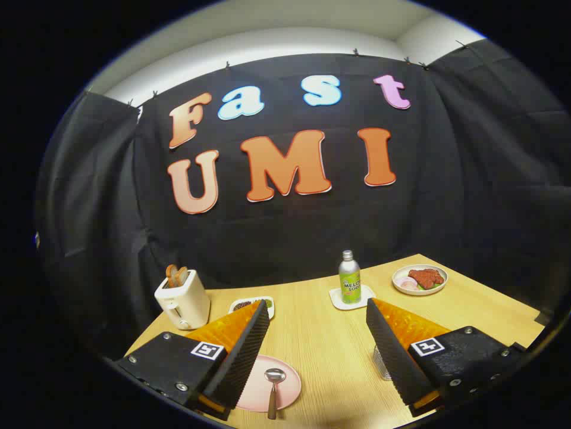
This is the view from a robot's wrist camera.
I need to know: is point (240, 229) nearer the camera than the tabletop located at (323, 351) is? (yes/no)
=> no
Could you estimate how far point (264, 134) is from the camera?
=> 76.6 cm
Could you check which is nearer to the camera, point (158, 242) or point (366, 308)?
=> point (366, 308)
